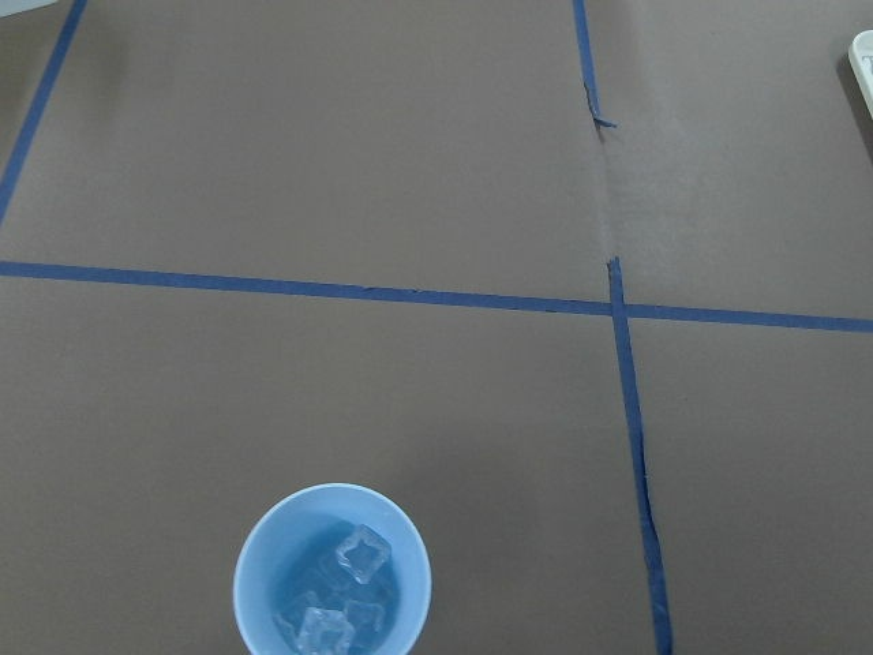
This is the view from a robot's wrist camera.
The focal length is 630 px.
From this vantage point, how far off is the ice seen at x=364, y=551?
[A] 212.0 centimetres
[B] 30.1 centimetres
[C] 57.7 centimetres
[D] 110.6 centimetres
[B] 30.1 centimetres
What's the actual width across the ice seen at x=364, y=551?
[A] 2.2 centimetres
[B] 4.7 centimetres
[A] 2.2 centimetres
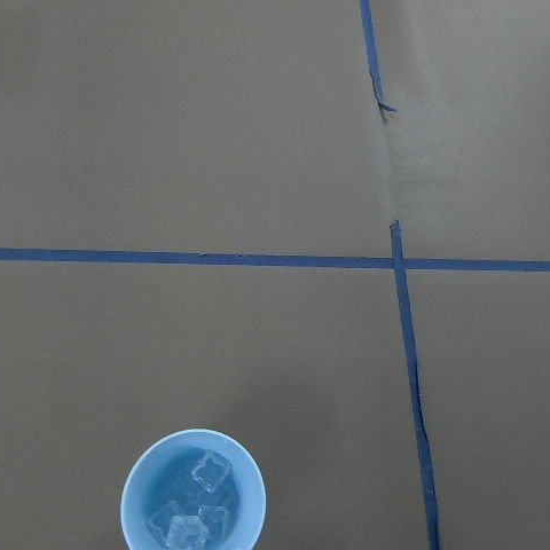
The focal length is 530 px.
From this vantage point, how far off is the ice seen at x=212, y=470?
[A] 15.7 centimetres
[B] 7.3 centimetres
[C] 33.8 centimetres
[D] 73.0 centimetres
[C] 33.8 centimetres
